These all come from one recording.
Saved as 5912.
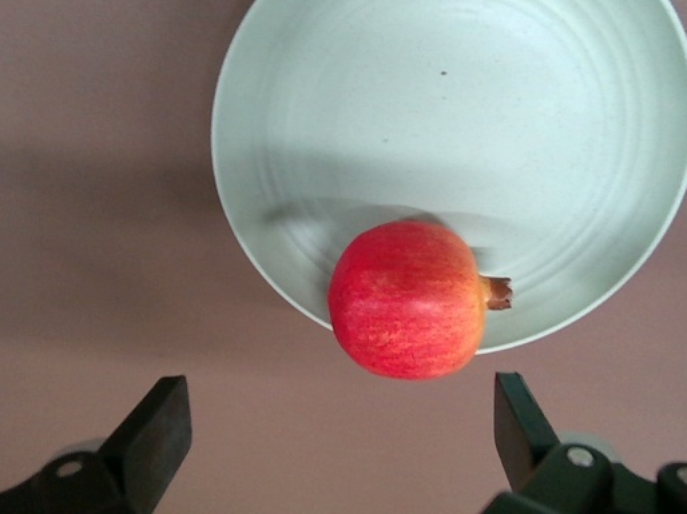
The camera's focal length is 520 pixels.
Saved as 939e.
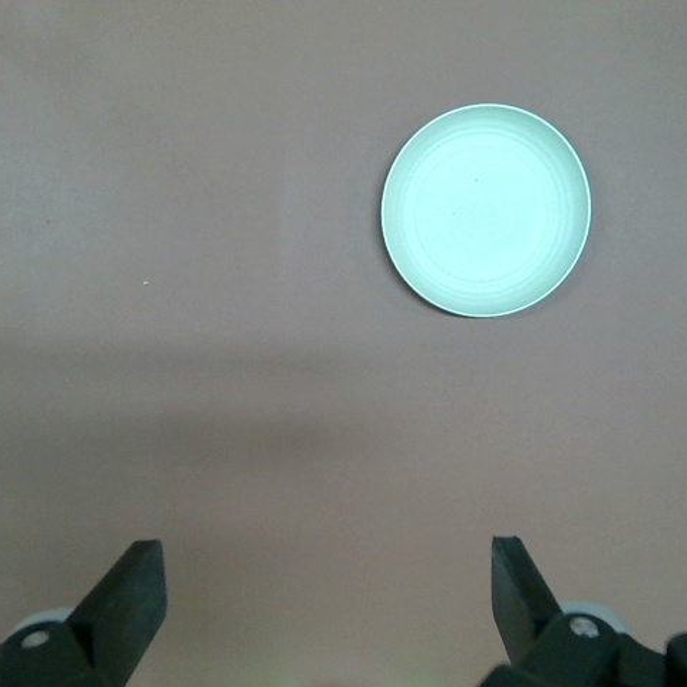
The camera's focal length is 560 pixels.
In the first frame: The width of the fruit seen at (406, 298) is 3.1 inches.
